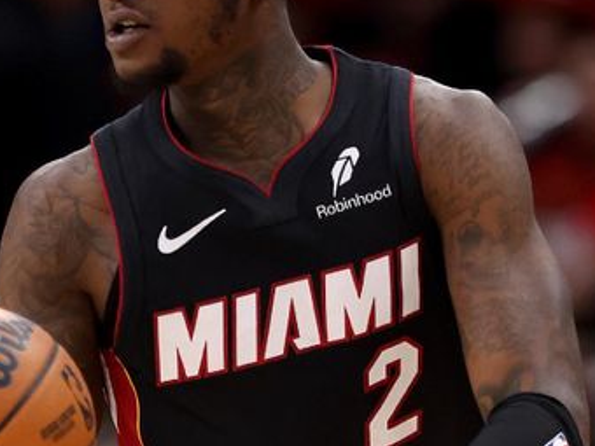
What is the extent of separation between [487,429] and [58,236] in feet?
3.68

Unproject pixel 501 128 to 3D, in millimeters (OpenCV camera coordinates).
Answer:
(397, -184, 10303)

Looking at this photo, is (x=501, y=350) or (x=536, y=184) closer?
(x=501, y=350)

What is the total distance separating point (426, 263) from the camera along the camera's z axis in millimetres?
10322

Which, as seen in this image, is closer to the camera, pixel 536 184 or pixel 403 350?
pixel 403 350

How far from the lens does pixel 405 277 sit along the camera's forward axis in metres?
10.3

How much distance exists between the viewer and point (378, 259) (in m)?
10.2

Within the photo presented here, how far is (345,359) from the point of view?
10.2 meters

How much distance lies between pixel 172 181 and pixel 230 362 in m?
0.44

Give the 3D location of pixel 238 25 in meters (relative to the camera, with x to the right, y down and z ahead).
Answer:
(-0.11, -0.38, 10.28)

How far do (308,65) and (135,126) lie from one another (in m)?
0.37

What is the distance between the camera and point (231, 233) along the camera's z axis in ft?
33.5

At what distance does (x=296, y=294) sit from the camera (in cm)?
1012

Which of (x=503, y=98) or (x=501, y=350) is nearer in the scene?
(x=501, y=350)

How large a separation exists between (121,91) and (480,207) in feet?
46.9

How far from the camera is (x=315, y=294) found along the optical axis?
10.1 metres

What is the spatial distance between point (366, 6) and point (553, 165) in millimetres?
2708

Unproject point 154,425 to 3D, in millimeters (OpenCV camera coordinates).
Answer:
(-278, 396, 10323)

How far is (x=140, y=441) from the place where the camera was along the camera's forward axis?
10.4m

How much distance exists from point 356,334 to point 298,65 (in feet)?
2.24

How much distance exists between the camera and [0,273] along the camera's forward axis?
10456 millimetres
